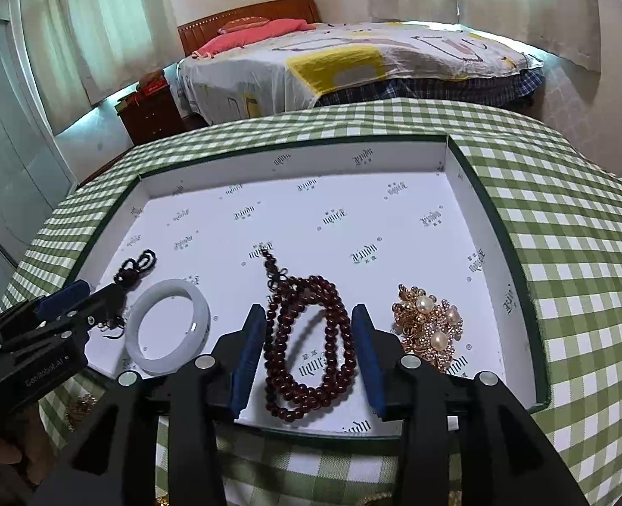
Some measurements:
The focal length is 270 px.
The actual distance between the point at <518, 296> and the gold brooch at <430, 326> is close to 51 millimeters.
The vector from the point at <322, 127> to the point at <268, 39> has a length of 1839 millimeters.
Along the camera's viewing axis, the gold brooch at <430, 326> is 114 millimeters out.
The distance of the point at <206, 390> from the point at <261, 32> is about 2195 millimeters.
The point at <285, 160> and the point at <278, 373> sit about 179 millimeters from each other.
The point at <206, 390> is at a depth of 67 millimeters.
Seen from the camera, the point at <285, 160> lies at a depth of 228 millimeters.
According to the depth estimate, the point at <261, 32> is 1444 millimeters from the camera.
